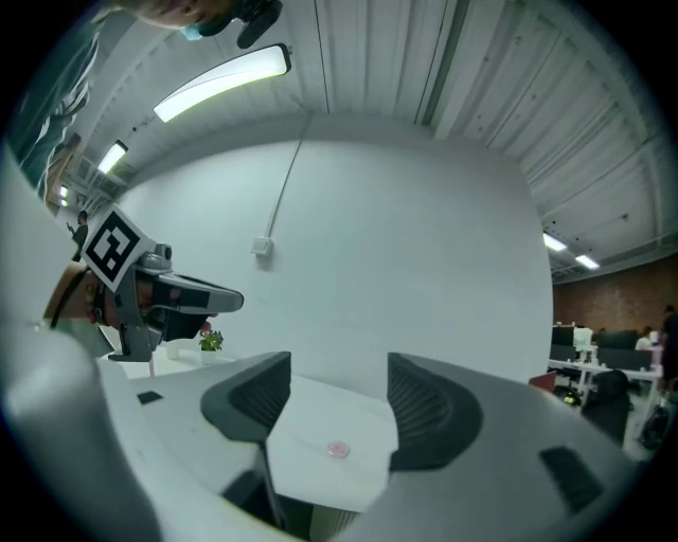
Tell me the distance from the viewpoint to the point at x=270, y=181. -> 87 centimeters
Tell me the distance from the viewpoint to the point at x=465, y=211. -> 77 centimeters
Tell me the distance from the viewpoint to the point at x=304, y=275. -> 74 centimeters
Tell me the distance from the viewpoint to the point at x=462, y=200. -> 78 centimeters
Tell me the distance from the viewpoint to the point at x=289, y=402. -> 43 centimeters
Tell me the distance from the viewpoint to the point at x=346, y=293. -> 71 centimeters
